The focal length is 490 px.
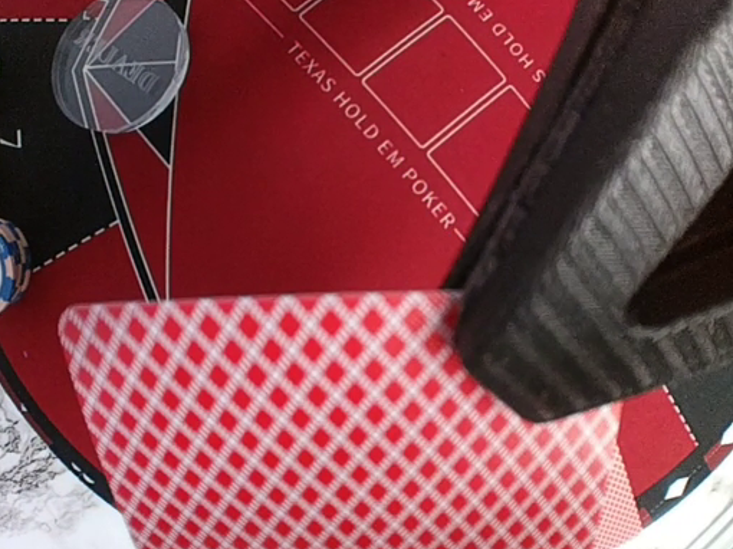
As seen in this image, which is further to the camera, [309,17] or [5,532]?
[5,532]

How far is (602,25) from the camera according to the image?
38 millimetres

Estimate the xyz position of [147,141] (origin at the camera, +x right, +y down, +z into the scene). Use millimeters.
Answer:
(-87, -53, 175)

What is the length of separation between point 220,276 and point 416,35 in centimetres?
12.1

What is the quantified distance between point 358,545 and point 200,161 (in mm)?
158

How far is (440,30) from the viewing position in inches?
6.82

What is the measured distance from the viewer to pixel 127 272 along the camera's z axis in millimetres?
182

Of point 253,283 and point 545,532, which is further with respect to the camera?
point 253,283

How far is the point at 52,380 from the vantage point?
0.613ft

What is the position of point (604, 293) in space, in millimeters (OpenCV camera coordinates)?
(20, 1, 37)

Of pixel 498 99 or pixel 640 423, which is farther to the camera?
pixel 640 423

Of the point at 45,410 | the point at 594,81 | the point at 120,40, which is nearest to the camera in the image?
the point at 594,81

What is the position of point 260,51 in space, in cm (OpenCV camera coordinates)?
(-4.1, -8.7, 17.2)

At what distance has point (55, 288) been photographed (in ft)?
0.596

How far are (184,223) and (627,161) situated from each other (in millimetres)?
174

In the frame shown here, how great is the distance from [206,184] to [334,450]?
14.9cm

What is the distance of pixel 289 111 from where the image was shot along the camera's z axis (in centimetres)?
17.6

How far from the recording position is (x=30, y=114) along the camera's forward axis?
171mm

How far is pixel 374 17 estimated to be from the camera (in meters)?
0.172

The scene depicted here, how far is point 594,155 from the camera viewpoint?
34 mm

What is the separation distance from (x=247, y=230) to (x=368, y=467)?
142 millimetres

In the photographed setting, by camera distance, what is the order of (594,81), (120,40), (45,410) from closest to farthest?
(594,81), (120,40), (45,410)

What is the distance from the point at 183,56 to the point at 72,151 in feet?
0.203
